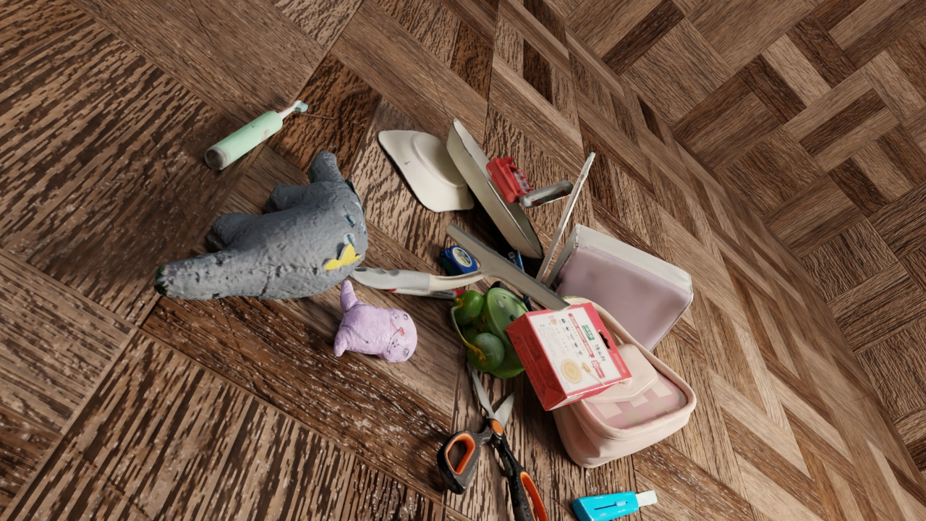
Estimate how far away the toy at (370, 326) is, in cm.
71.7
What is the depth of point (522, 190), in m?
1.044
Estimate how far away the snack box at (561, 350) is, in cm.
82.0
